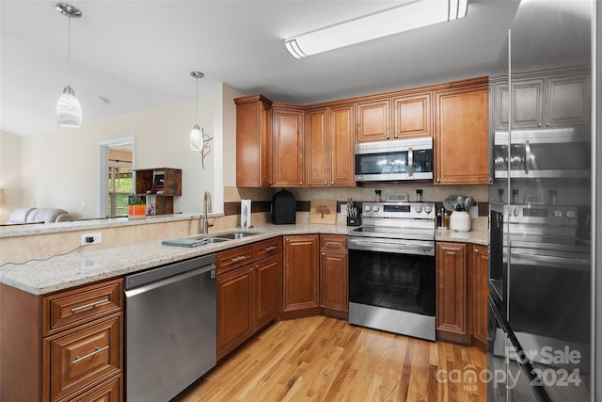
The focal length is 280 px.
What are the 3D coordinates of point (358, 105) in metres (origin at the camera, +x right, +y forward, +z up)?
(0.64, 3.10, 1.06)

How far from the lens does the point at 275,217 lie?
3.50m

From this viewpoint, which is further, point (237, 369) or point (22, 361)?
point (237, 369)

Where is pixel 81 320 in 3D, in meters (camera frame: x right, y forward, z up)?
(-1.01, 1.28, -0.55)

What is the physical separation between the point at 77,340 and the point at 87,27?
212cm

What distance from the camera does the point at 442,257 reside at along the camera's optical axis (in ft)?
7.98

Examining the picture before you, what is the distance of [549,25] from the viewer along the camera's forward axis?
707 mm

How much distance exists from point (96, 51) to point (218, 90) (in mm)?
1093

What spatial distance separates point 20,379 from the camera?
1.23m

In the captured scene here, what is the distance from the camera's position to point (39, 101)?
4215mm

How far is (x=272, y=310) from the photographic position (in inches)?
106

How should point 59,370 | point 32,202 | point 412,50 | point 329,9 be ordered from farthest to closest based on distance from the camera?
point 32,202, point 412,50, point 329,9, point 59,370

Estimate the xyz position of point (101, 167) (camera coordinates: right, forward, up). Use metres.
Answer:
(-3.56, 4.96, 0.60)

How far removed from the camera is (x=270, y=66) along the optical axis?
2648 millimetres

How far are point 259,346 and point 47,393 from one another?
1.46 m

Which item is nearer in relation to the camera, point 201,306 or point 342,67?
point 201,306

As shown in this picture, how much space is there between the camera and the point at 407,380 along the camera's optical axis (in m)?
1.93

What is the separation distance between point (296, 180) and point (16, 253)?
2.41 meters

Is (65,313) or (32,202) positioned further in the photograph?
(32,202)

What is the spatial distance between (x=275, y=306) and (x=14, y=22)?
3031 millimetres

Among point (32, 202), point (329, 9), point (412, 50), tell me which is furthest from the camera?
point (32, 202)

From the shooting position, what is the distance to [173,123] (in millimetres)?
3914

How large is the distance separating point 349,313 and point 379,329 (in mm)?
306
